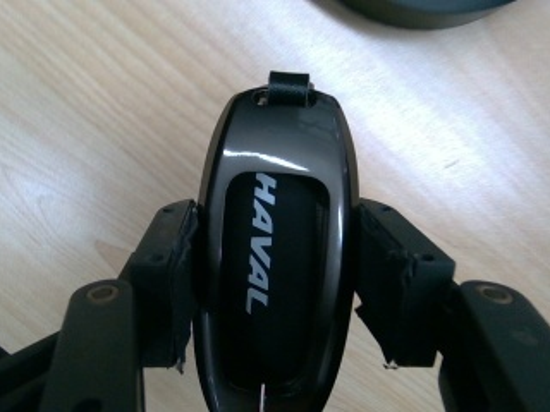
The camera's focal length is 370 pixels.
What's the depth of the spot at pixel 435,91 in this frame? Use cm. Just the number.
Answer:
20.8
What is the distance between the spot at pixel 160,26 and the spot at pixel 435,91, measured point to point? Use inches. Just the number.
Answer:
6.0
